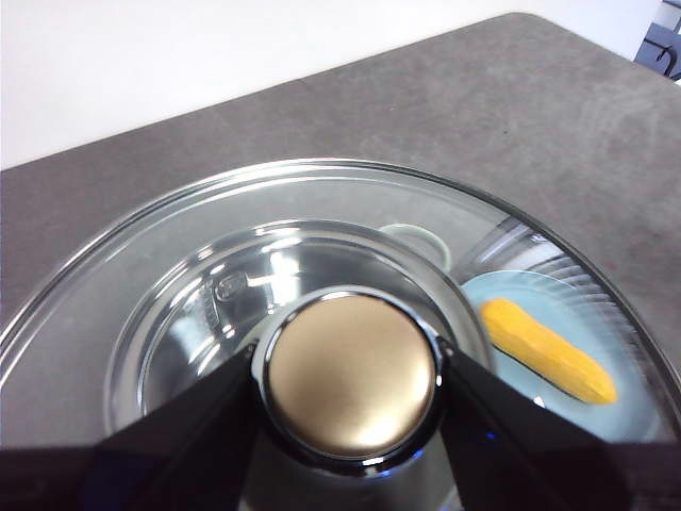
Please verify whether the lens is less than 20 cm from the knob @ (350,369).
A. Yes B. No
A.
The spot at pixel (396,180) — depth?
A. 38.3 cm B. 10.1 cm C. 19.7 cm
C.
Can you see whether the spot at pixel (285,297) or the spot at pixel (565,25) is farther from the camera?
A. the spot at pixel (285,297) B. the spot at pixel (565,25)
B.
Tell me the distance from the viewpoint to the spot at pixel (176,29).
A. 191.9 cm B. 91.3 cm C. 132.3 cm D. 62.9 cm
D.
The spot at pixel (222,282) vs the spot at pixel (476,274): is the first one nearer the camera?
A. No B. Yes
B.
What distance is the spot at pixel (393,35) from the camera at?
A. 47.0 cm B. 154.3 cm C. 85.1 cm
C.
The knob @ (350,369) to the spot at pixel (476,274), how far?
A. 28.2 cm B. 64.7 cm C. 18.6 cm D. 42.7 cm
D.
Please give distance of the spot at pixel (285,297) from the spot at pixel (393,35).
A. 77.6 cm B. 166.1 cm
A.
